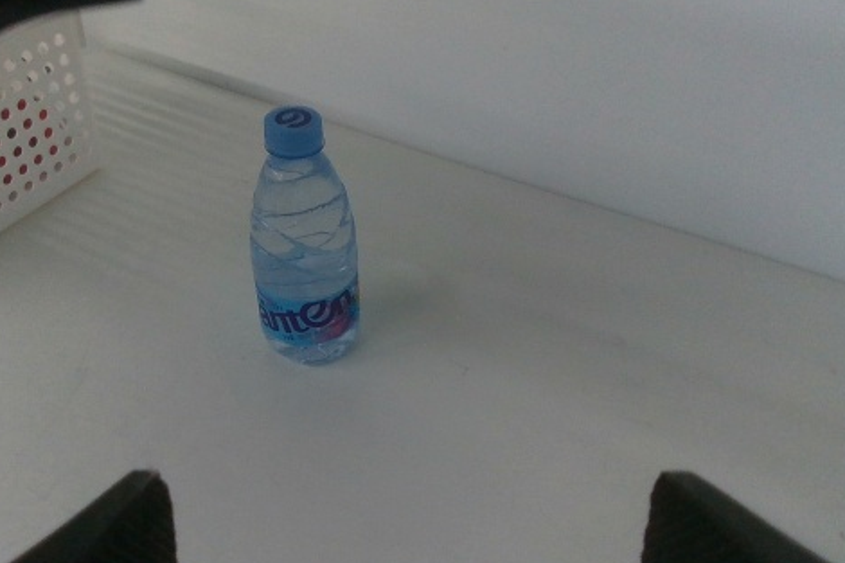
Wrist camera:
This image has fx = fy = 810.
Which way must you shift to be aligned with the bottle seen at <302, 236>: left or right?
left
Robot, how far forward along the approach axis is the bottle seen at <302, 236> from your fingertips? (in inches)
14
